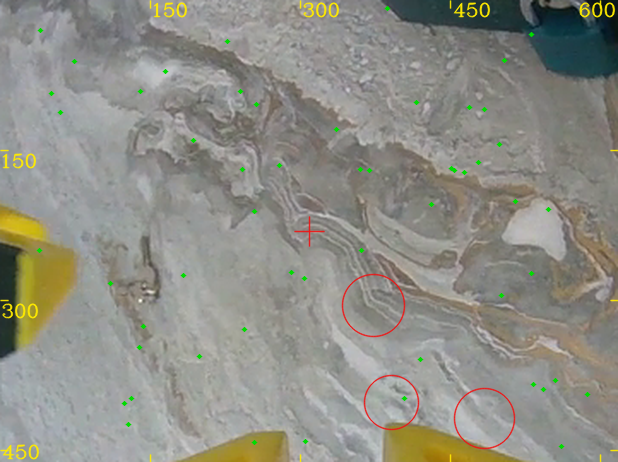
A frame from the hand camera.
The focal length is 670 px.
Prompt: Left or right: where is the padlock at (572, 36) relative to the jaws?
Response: right

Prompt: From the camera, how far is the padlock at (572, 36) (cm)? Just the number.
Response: 19.8

